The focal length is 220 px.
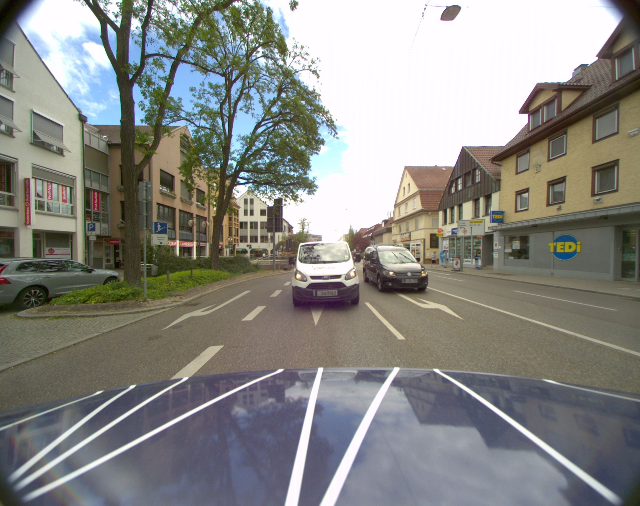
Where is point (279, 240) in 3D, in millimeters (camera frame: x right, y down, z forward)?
(-10313, -3685, 55718)

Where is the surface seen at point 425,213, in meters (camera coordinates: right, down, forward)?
(13.82, -5.63, 29.89)

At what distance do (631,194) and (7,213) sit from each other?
31783 mm

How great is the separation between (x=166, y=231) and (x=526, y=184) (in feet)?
79.1

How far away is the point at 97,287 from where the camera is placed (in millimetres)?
9497

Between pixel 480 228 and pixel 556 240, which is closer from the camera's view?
pixel 556 240

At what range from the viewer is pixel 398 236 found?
39.9 m

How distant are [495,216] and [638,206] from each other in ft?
25.4

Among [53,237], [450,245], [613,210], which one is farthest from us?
[450,245]

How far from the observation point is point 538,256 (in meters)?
14.2

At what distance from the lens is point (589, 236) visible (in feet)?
37.9

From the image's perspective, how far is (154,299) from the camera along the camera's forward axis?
7.60 meters

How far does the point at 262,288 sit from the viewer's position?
11185 millimetres

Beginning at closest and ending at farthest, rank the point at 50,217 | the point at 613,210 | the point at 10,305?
the point at 10,305 < the point at 613,210 < the point at 50,217

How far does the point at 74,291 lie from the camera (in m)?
8.60

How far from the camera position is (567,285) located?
10.3 metres

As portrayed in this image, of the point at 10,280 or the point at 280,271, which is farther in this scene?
the point at 280,271

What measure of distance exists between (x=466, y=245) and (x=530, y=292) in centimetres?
1412

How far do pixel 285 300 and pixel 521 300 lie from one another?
788cm

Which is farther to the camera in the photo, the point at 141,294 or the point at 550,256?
the point at 550,256

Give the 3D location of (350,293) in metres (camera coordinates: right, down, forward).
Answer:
(0.80, 1.00, 6.01)

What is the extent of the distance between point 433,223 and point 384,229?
94.0ft

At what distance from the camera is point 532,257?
14608mm
